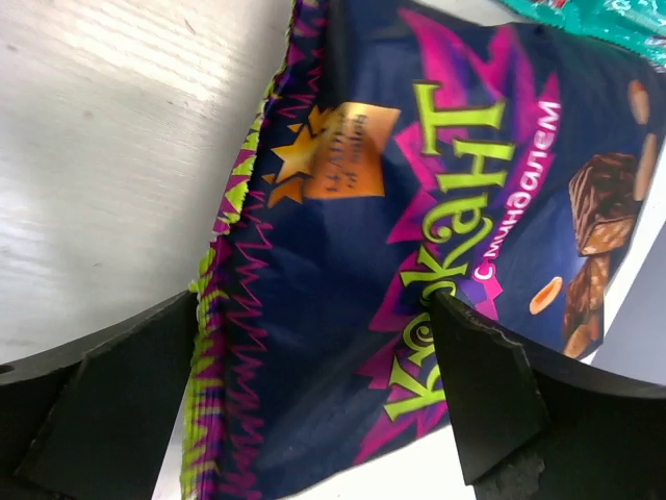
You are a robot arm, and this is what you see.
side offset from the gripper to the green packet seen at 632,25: Right by 14.4 cm.
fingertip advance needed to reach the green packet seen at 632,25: 12.0 cm.
